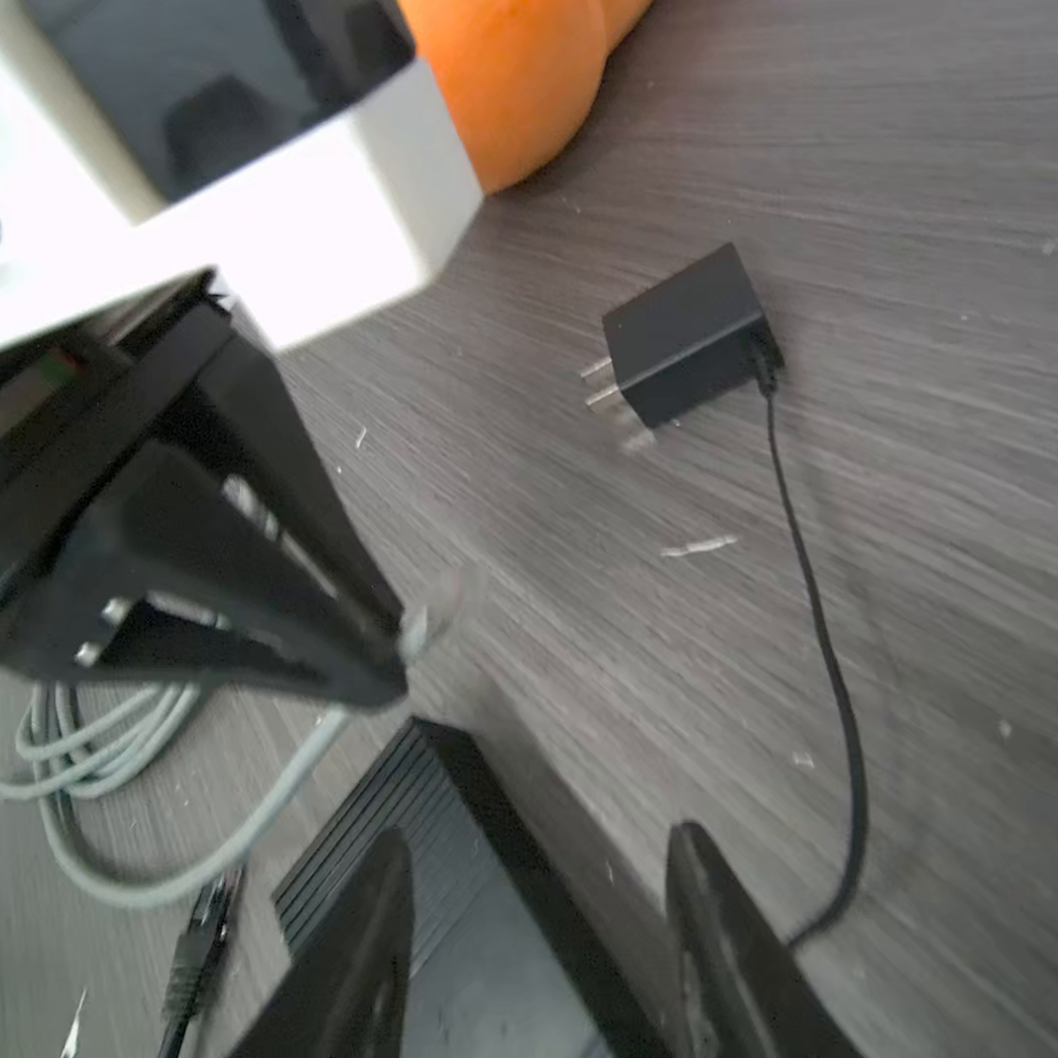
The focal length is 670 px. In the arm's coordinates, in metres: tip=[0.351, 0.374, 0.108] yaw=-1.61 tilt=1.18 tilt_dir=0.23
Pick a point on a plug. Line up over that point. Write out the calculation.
Plug: pixel (690, 339)
Where the gripper would land: (739, 906)
Gap right in the picture ~ 0.021 m (measured parallel to the ground, though from here the point appears left of the landing spot)
Gap up in the picture ~ 0.138 m
Picture right, in the arm's axes = (cos(yaw), sin(yaw)) = (cos(-1.61), sin(-1.61)) = (-0.039, -0.999)
Picture up, in the arm's axes = (-sin(yaw), cos(yaw)) = (0.999, -0.039)
Move = gap right * picture right + gap up * picture up = 0.021 * (-0.039, -0.999) + 0.138 * (0.999, -0.039) = (0.137, -0.026) m
Target = tip + move = (0.351, 0.374) + (0.137, -0.026) = (0.488, 0.348) m
Distance to move = sqrt(0.137**2 + (-0.026)**2) = 0.139 m
Lined up already (within 0.02 m)? 0.139 >= 0.02, so no
